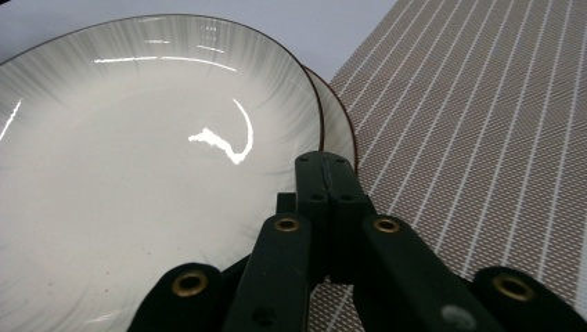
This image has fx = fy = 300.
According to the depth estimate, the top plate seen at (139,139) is 18.9 cm from the camera.
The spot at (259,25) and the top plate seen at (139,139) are 15.8 cm apart.
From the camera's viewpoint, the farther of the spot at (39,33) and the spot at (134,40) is the spot at (39,33).
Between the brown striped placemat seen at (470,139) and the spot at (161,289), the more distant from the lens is the brown striped placemat seen at (470,139).
